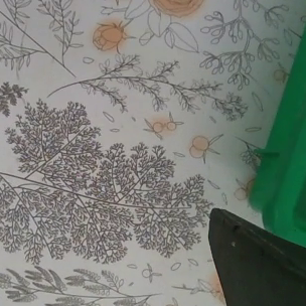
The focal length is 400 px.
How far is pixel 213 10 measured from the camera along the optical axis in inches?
10.76

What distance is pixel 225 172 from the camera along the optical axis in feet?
0.903

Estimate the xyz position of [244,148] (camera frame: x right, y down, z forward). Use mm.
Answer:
(59, -3, 278)

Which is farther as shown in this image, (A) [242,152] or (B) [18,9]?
(A) [242,152]

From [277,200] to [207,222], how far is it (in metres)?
0.065

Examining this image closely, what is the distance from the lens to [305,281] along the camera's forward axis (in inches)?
3.71

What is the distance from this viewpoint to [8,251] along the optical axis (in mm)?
244

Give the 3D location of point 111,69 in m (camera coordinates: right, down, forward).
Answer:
(-0.028, -0.055, 0.259)

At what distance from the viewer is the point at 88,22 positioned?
0.838 feet

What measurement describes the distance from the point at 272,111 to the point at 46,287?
191 mm

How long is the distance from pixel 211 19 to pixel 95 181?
0.433 ft

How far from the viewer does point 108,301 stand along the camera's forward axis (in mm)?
258

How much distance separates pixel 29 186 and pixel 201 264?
4.97 inches

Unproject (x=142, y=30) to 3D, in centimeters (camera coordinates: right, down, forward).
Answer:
(-0.8, -8.0, 26.3)

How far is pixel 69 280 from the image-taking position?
253 mm

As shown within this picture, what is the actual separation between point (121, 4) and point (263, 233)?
191 millimetres

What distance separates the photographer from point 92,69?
0.256m

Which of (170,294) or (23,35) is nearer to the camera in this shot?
(23,35)

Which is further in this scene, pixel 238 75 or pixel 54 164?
pixel 238 75

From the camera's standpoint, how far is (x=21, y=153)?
0.246 m
